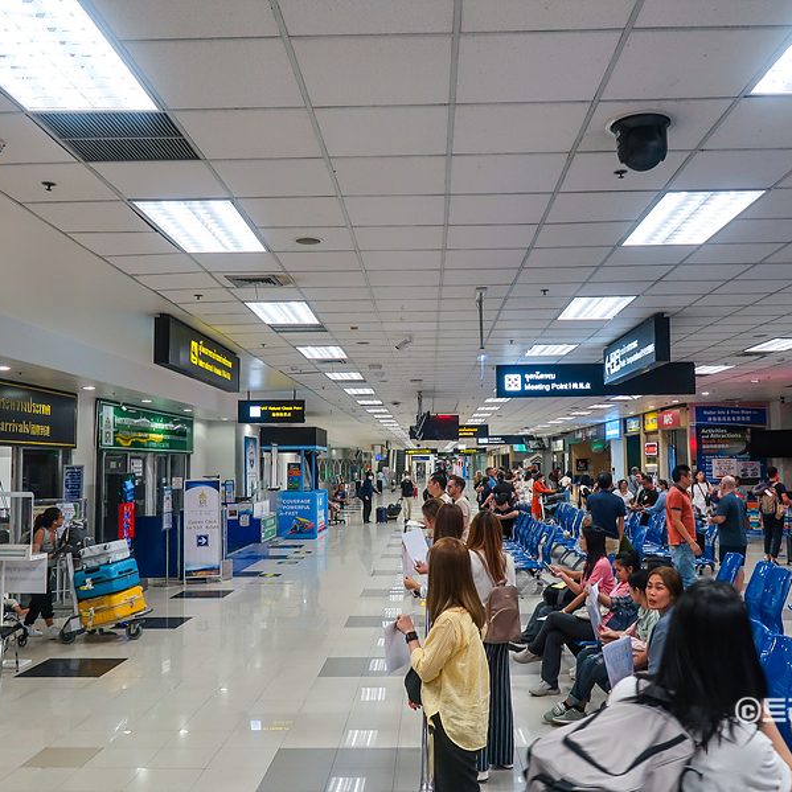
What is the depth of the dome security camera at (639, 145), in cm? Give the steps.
Edges: (607, 125), (669, 125)
Actual span ≈ 29.6 cm
Apparent span = 669 - 607 = 62 px
Focal length ≈ 730 px
Depth = focal length · actual span / apparent span = 730 · 29.6 / 62 = 348.5 cm
